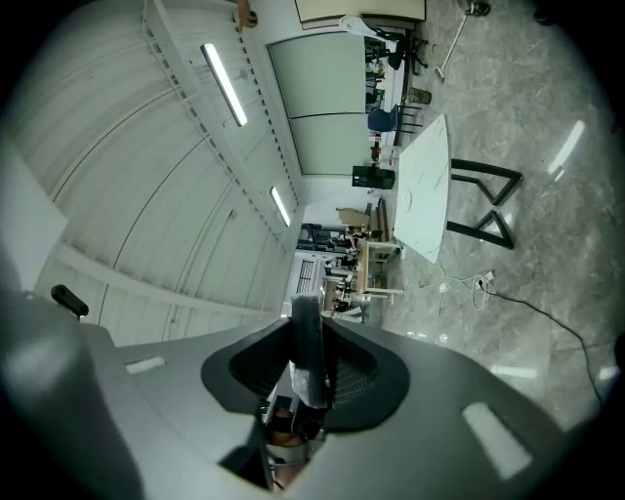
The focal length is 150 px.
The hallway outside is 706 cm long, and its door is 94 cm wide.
<question>what depth is the table near (430, 186) at
I need it in m. Digits only.</question>
<answer>0.63</answer>
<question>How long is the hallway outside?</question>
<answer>706 cm</answer>
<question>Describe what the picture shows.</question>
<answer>A sideways wide-angle view shows a gripper in a large room with a white-topped table on black legs, cluttered work areas along the far side and long ceiling lights.</answer>
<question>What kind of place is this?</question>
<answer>It looks like a large indoor workshop or workspace with a shiny floor and a high ceiling.</answer>
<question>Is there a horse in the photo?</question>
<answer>No, there isn't.</answer>
